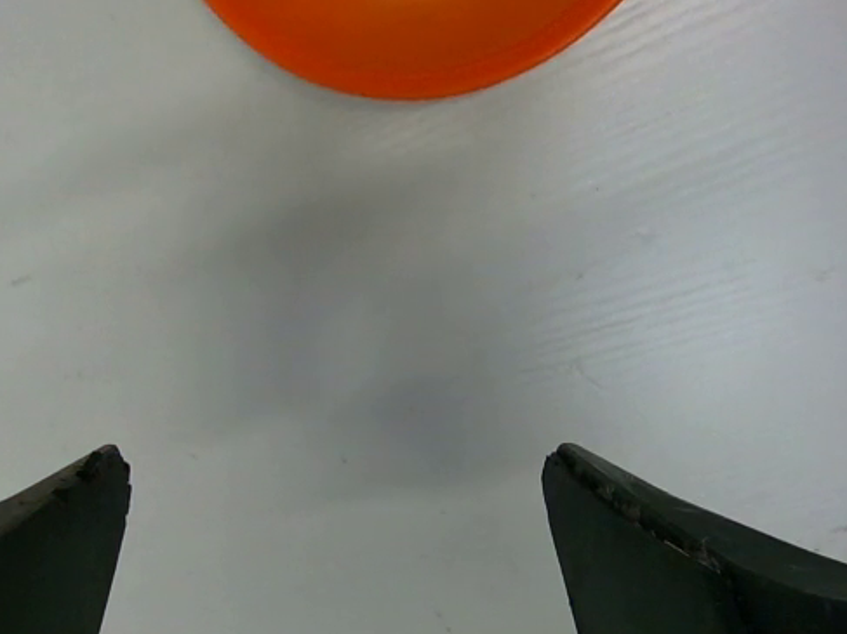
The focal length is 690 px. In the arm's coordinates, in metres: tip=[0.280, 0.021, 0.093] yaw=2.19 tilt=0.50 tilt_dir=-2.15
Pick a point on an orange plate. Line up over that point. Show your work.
Orange plate: pixel (366, 13)
Spot straight below the gripper: (392, 309)
Error right in the picture ≈ -0.006 m
Error up in the picture ≈ 0.094 m
Picture right, in the arm's axes = (cos(yaw), sin(yaw)) = (cos(2.19), sin(2.19)) = (-0.580, 0.814)
Picture up, in the arm's axes = (-sin(yaw), cos(yaw)) = (-0.814, -0.580)
Move = error right × picture right + error up × picture up = -0.006 × (-0.580, 0.814) + 0.094 × (-0.814, -0.580) = (-0.073, -0.059) m
Target = tip + move = (0.280, 0.021) + (-0.073, -0.059) = (0.207, -0.038) m
Length of the move = √((-0.073)² + (-0.059)²) = 0.094 m
Lined up already (within 0.02 m)? 0.094 ≥ 0.02, so no
